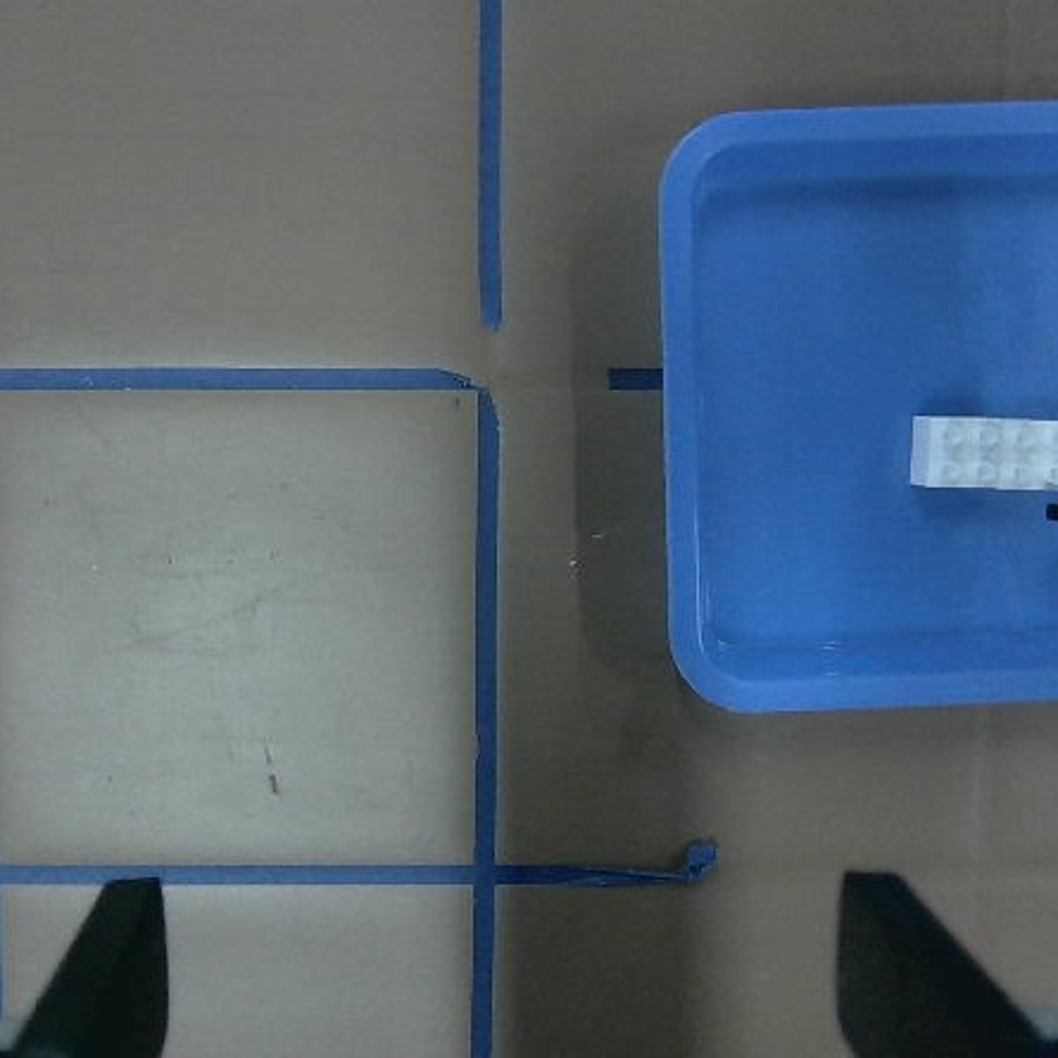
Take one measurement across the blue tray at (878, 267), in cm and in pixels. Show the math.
Actual size ≈ 26.4 cm
Edges: (916, 108), (932, 702)
Size in pixels = √((932 − 916)² + (702 − 108)²) = 594 px
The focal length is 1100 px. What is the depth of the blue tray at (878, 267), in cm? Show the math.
Distance = focal length × actual size ÷ size in pixels = 1100 × 26.4 ÷ 594 = 48.9 cm
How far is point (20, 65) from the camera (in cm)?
51.1
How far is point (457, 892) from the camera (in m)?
0.539
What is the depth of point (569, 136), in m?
0.513
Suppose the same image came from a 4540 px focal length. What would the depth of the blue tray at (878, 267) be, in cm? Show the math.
Distance = focal length × actual size ÷ size in pixels = 4540 × 26.4 ÷ 594 = 201.8 cm
